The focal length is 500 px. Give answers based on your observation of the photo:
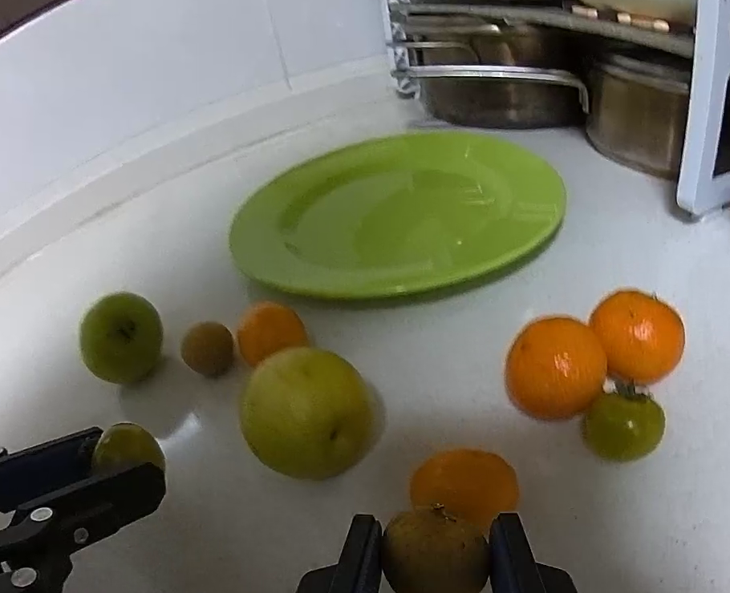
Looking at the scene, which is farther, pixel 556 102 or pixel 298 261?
pixel 556 102

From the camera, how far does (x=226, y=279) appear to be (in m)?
0.318

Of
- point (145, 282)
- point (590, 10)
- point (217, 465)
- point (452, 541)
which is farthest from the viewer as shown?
point (145, 282)

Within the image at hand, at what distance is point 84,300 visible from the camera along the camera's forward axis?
35.2cm

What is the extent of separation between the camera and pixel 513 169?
338mm

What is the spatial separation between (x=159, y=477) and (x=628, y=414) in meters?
0.162

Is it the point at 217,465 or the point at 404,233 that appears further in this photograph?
the point at 404,233

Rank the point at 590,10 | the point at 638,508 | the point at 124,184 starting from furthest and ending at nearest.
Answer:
1. the point at 124,184
2. the point at 590,10
3. the point at 638,508

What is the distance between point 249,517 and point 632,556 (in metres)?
0.144

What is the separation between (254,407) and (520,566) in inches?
4.37

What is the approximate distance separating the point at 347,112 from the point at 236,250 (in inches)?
13.07

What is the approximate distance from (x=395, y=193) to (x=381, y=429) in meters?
0.205

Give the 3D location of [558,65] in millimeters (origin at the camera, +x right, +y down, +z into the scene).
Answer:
(164, -220, 394)

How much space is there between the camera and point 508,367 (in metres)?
0.182

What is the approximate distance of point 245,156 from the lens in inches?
20.28

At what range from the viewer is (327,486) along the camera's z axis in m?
0.181

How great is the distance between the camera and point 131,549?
0.173 m

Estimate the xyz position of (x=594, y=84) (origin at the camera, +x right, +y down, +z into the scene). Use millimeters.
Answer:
(177, -184, 350)

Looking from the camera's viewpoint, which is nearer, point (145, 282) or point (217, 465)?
point (217, 465)

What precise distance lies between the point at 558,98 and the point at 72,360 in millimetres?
452

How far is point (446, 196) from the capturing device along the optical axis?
1.113 ft

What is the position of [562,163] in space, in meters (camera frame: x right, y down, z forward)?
(0.155, -0.114, 0.372)

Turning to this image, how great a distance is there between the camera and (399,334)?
0.242 metres
